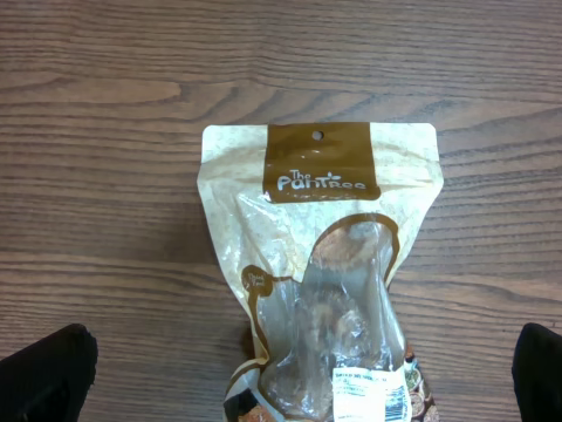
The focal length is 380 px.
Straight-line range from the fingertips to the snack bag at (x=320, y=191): 14 cm.
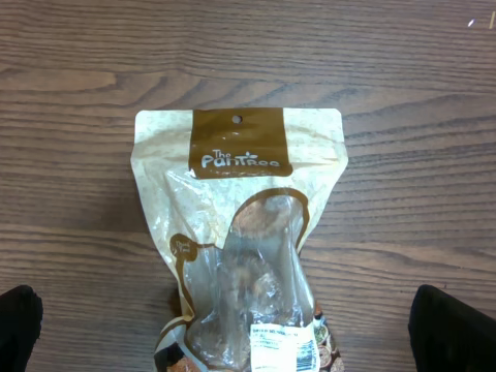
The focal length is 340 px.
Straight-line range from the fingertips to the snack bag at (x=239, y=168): 14 cm.
